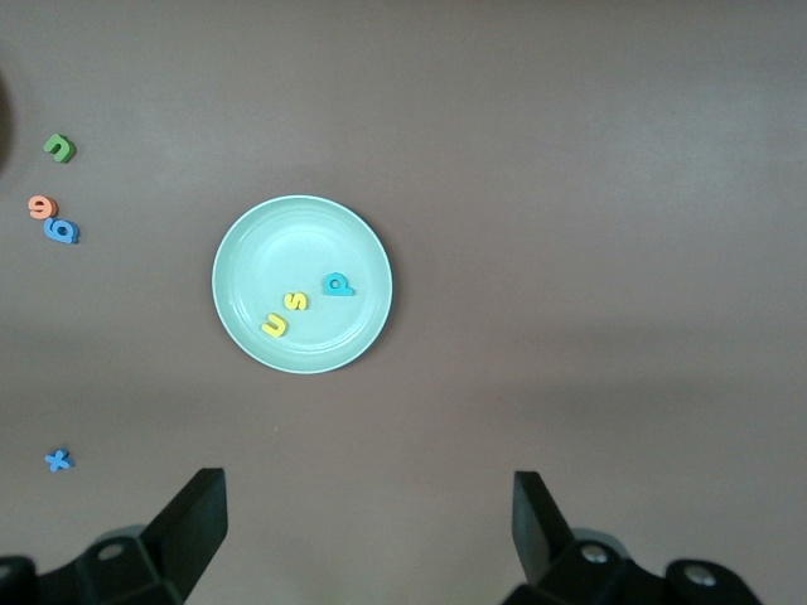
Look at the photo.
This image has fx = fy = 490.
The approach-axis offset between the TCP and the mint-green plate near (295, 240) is 39.9 centimeters.
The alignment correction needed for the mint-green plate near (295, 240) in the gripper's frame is 11.0 centimeters to the left and 8.7 centimeters up.
